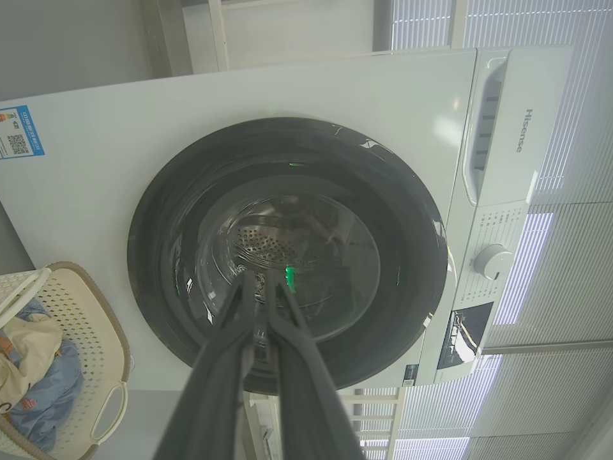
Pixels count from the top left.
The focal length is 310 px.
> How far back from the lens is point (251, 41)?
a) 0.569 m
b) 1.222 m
b
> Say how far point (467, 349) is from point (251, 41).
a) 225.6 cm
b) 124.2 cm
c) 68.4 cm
b
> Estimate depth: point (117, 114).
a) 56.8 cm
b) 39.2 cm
b
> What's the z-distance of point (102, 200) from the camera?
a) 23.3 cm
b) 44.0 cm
b
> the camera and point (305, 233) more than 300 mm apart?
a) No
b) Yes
b
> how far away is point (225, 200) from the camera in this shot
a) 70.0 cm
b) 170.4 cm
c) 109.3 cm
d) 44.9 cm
d
